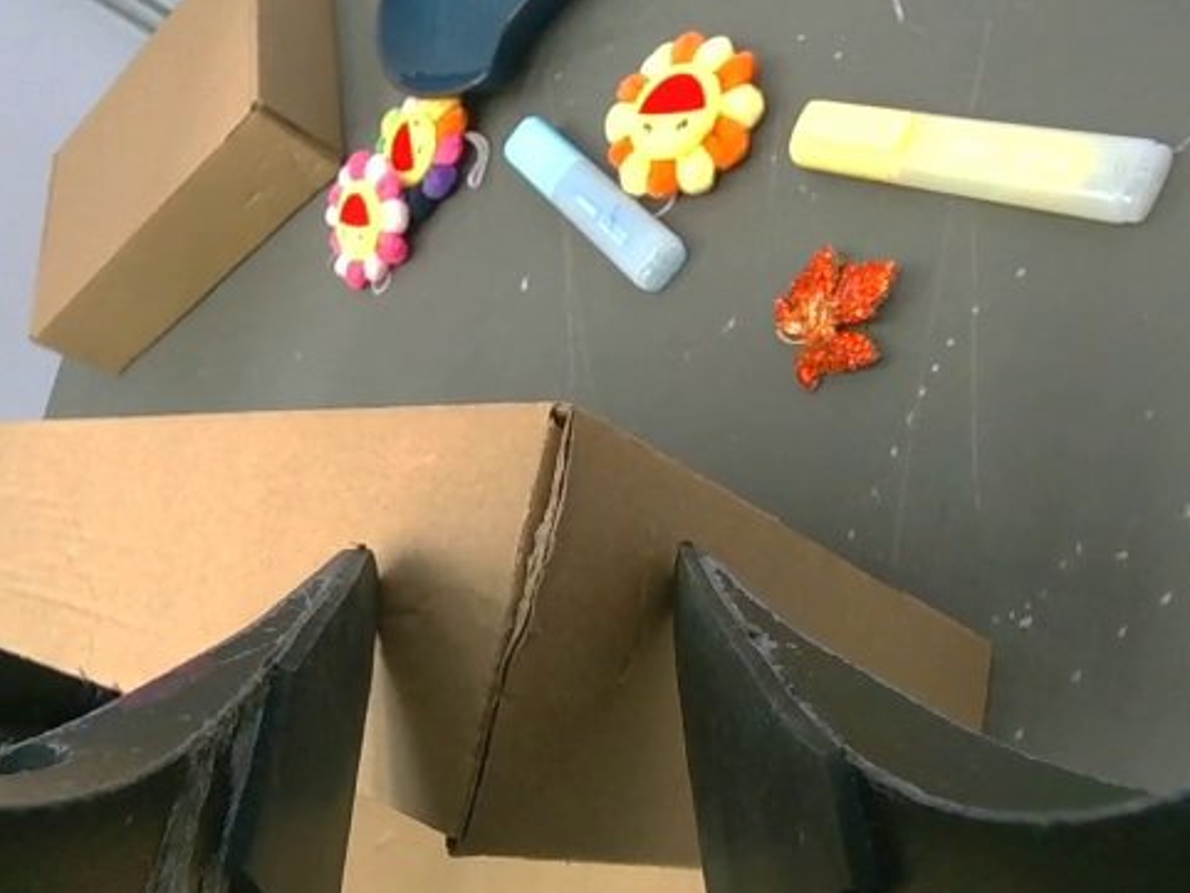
Prompt: How long is the yellow highlighter, as best you can tell? [cm] Reply in plain English.
Response: The span of the yellow highlighter along its longest direction is 12cm.

Prompt: Please check if the yellow highlighter's width goes beyond 1cm.
Response: yep

Prompt: Estimate, in the real 3D scene, the distance from the paper box located at (100, 547) to the yellow highlighter located at (1094, 176). [cm] Reply in plain English.
Response: From the paper box located at (100, 547) to the yellow highlighter located at (1094, 176) it is 27cm.

Prompt: distance from camera to the yellow highlighter? [cm] Reply in plain English.
Response: The yellow highlighter lies at roughly 26cm from the camera.

